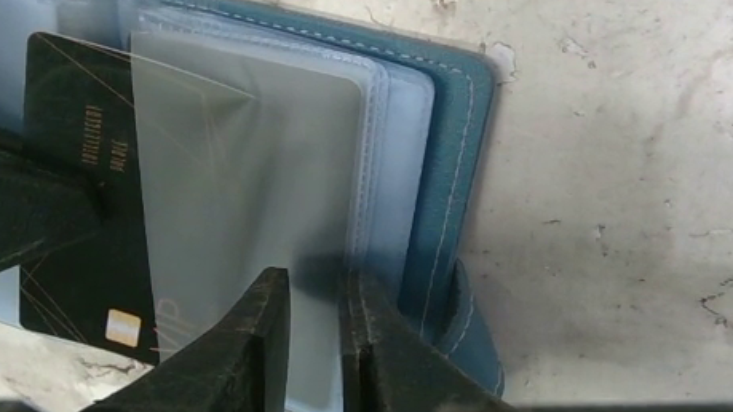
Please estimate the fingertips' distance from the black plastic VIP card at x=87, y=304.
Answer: 6.4 centimeters
